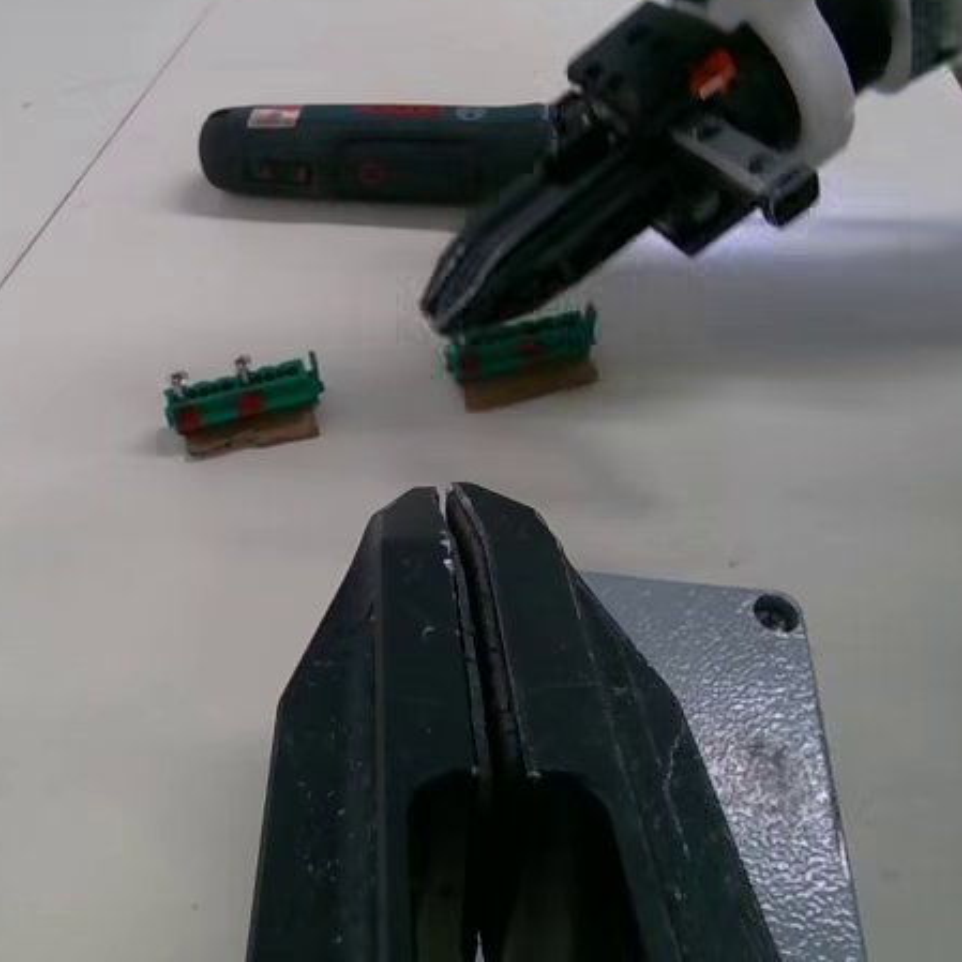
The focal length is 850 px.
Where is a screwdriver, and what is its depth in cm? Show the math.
Location: (373, 151)
Edges: (374, 106), (374, 202)
Size in pixels = 202 − 106 = 96 px
Actual size ≈ 3.6 cm
Distance from the camera = focal length × actual size ÷ size in pixels = 850 × 3.6 ÷ 96 = 31.9 cm
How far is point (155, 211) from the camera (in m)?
0.351
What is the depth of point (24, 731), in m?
0.194
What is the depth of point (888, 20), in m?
0.220
